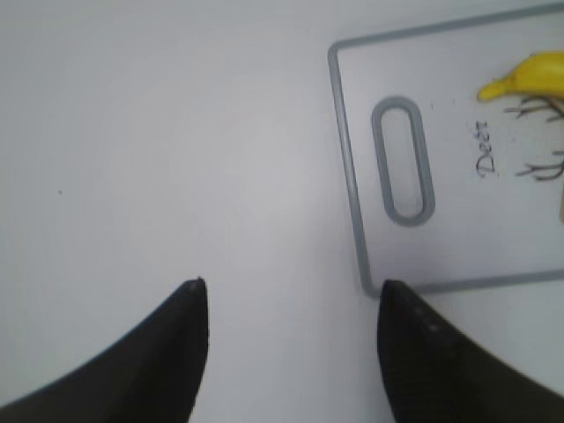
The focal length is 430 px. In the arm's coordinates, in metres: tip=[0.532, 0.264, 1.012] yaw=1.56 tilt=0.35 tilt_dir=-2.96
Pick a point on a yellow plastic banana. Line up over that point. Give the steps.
Yellow plastic banana: pixel (534, 77)
Spot straight below the gripper: (307, 234)
Error right in the picture ~ 0.166 m
Error up in the picture ~ 0.124 m
Picture right, in the arm's axes = (cos(yaw), sin(yaw)) = (cos(1.56), sin(1.56)) = (0.011, 1.000)
Picture up, in the arm's axes = (-sin(yaw), cos(yaw)) = (-1.000, 0.011)
Move = error right * picture right + error up * picture up = 0.166 * (0.011, 1.000) + 0.124 * (-1.000, 0.011) = (-0.122, 0.167) m
New position = tip + move = (0.532, 0.264) + (-0.122, 0.167) = (0.410, 0.431) m
Length of the move = sqrt((-0.122)**2 + 0.167**2) = 0.207 m
Already lined up (within 0.02 m)? 0.207 >= 0.02, so no
